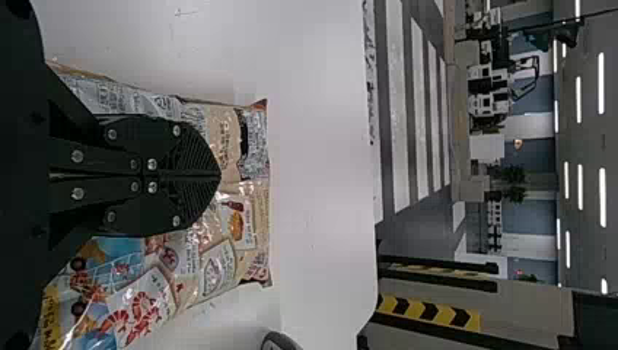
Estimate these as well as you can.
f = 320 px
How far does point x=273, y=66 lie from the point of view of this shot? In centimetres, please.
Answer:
35 cm
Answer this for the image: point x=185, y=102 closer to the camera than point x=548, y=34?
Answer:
Yes
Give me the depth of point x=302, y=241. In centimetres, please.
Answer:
39 cm
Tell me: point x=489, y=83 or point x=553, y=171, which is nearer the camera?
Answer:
Point x=489, y=83
